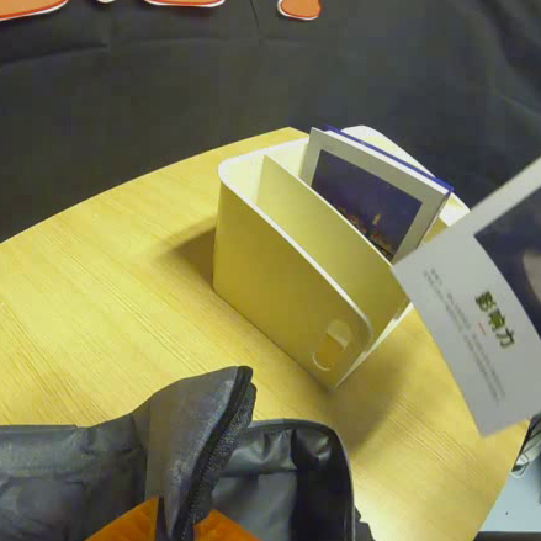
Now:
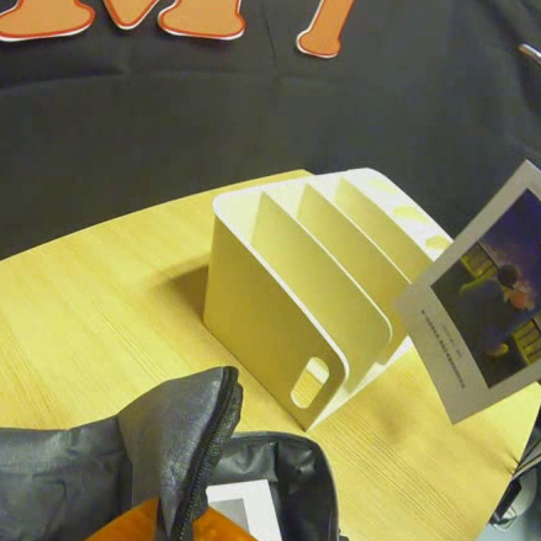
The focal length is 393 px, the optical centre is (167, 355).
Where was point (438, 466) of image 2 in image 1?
[458, 420]
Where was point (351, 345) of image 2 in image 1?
[373, 307]
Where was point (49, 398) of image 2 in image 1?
[68, 383]
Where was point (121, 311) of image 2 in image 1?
[128, 285]
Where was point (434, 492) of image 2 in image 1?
[456, 445]
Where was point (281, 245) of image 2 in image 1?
[289, 208]
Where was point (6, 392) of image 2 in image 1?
[24, 381]
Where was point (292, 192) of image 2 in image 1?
[293, 154]
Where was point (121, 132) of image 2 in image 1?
[107, 104]
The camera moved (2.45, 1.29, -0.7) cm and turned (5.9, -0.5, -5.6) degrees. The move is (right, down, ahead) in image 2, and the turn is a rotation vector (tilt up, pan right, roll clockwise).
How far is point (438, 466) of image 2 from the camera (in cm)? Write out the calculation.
Match in image 1: (458, 420)
Lens distortion: too large to triangulate
Depth by eye ≈ 39.4 cm
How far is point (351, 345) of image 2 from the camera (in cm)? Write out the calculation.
Match in image 1: (373, 307)
Lens distortion: too large to triangulate
Depth by eye ≈ 42.2 cm
